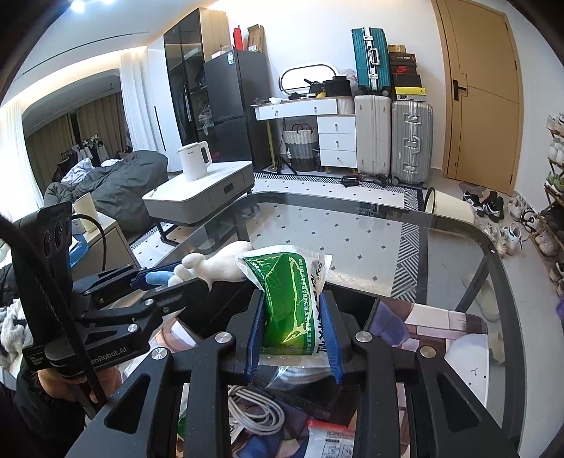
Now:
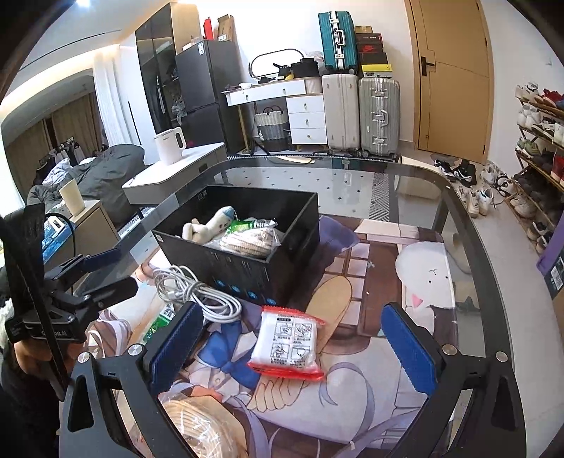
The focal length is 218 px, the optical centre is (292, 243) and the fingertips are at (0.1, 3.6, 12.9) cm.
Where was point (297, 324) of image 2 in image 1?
[345, 446]
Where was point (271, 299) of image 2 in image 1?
[318, 410]
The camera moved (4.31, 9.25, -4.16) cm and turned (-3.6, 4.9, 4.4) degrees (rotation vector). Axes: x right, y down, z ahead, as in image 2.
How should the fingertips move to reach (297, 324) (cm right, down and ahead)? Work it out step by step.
Same point in image 1: (345, 446)
Lens distortion: too large to triangulate
Estimated depth ≈ 17.6 cm
Right of the camera ≈ 0.4 cm
Down from the camera ≈ 6.9 cm
From the fingertips = (right, down, depth) - fingertips = (0.4, 6.9, 17.6) - (0.1, 3.6, 12.9) = (0.3, 3.3, 4.7) cm
Between the fingers? no
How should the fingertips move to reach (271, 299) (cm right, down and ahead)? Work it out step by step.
Same point in image 1: (318, 410)
Lens distortion: too large to triangulate
Estimated depth ≈ 20.2 cm
Right of the camera ≈ -2.1 cm
Down from the camera ≈ 5.3 cm
From the fingertips = (right, down, depth) - fingertips = (-2.1, 5.3, 20.2) - (0.1, 3.6, 12.9) = (-2.2, 1.7, 7.3) cm
Between the fingers? no
